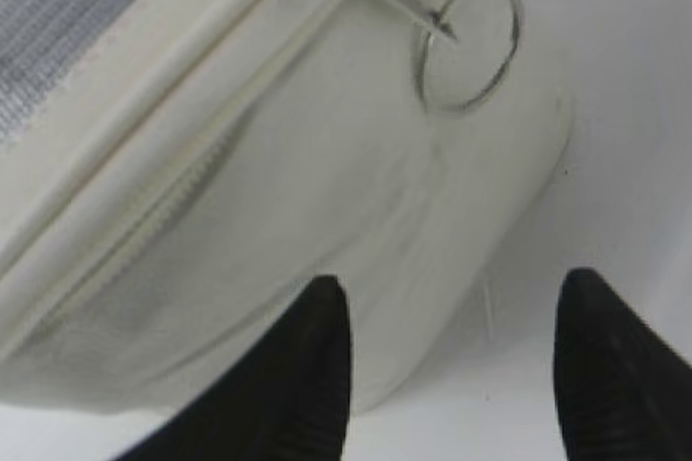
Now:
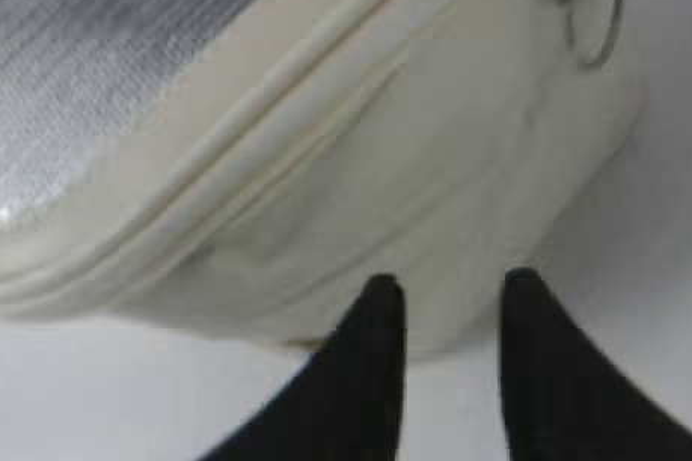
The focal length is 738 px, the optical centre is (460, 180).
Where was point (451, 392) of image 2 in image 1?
[404, 438]
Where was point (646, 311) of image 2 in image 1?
hidden
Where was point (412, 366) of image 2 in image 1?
[362, 415]
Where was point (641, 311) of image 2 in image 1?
hidden
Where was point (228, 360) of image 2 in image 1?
hidden
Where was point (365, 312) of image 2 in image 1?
on the gripper
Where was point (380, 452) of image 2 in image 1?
on the gripper
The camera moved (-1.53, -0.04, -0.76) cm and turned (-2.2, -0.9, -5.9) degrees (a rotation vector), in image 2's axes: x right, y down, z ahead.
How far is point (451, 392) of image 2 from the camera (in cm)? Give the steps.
In image 1: (404, 438)
Lens distortion: small
Corrected for the turn = (404, 438) rotated by (2.2, 0.9, 5.9) degrees = (392, 400)
Disparity in x = 392 - 451 = -59 px
Pixels from centre = 392 - 460 = -68 px
Depth = (focal length * move right - pixels from centre * move ahead) / disparity = (738 * (-1.53) - (-68) * (-0.76)) / (-59) = (-1129.14 - 51.68) / (-59) = -1180.82 / (-59) = 20.0 cm
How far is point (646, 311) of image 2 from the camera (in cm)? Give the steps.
In image 1: hidden, so can't triangulate
Depth: about 18.6 cm
